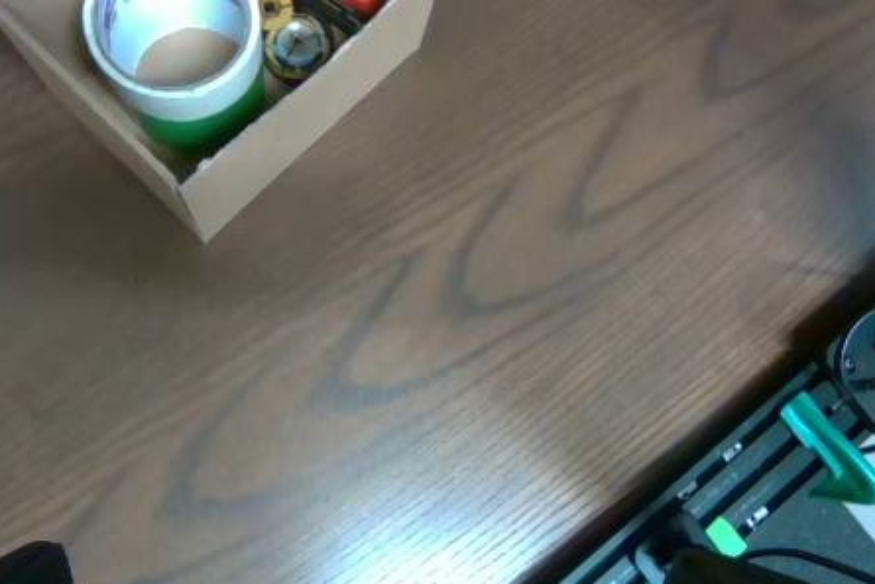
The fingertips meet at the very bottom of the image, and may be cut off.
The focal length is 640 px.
Ignoring sideways offset, the tape roll @ x=193, y=109 is ahead of the fingertips along the gripper's pointing direction by 28.4 cm.
Taken left-right from the claw, the box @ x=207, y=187 is located 7.8 cm to the left.
Relative to the jaws, the side-to-side position of the tape roll @ x=193, y=109 is 8.8 cm to the left.
The distance between the lens and the box is 32.1 cm.
